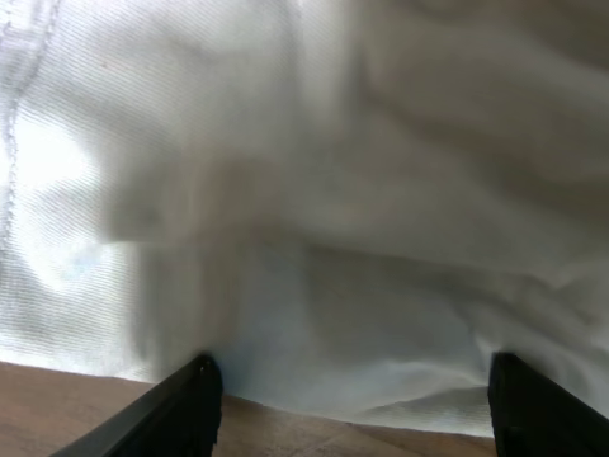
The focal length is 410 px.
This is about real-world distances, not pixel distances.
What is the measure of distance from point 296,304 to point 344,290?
0.037 feet

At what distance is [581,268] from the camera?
0.085 meters

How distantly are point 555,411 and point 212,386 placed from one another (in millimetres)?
67

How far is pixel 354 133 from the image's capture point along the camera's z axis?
7.9 cm

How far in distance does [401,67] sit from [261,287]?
5.3 cm

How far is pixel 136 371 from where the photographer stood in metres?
0.099

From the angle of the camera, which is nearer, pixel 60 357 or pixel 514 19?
pixel 514 19

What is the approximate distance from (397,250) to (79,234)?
0.216 ft

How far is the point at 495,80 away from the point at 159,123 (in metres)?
0.065

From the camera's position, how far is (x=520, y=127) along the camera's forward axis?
78 millimetres

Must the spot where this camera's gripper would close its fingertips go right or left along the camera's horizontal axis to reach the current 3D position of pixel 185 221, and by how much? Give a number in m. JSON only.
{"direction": "left", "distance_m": 0.033}

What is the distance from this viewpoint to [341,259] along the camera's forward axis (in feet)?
0.292

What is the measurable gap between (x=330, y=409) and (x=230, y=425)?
0.026 meters

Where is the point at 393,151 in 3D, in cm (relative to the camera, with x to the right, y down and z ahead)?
(1.8, -1.5, 8.0)

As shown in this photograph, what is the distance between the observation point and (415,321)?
0.298 ft

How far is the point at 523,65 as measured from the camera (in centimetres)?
7.4

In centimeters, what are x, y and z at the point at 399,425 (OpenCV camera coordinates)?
(2.4, 5.0, 10.2)

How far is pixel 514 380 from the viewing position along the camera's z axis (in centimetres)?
7.8

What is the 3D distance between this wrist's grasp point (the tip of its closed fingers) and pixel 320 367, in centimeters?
0.6

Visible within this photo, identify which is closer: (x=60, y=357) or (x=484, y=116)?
(x=484, y=116)

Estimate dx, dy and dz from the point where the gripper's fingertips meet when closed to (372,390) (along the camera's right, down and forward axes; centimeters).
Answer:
(0.7, 0.5, 0.2)

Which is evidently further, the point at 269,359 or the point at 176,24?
the point at 269,359

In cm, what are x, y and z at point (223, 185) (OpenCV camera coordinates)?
(-1.6, -0.8, 8.5)

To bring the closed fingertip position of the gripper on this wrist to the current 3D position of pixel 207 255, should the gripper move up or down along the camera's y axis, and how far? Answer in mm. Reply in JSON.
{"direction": "up", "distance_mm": 28}

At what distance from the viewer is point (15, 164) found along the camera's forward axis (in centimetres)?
8.6
